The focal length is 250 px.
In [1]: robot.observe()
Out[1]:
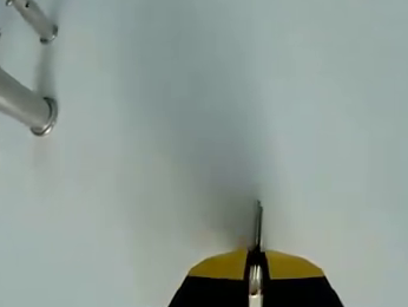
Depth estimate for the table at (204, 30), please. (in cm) about 14.7 cm
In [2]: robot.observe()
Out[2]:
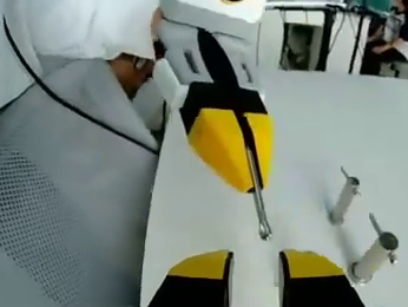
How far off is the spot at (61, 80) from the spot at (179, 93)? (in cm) about 18.8 cm
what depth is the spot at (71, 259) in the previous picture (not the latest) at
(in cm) about 12.6 cm
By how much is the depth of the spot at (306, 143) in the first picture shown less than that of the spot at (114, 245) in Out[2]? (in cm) 12.2 cm
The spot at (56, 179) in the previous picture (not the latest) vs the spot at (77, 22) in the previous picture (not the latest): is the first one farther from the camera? no
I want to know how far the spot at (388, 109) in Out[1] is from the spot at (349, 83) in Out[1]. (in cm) about 3.3 cm
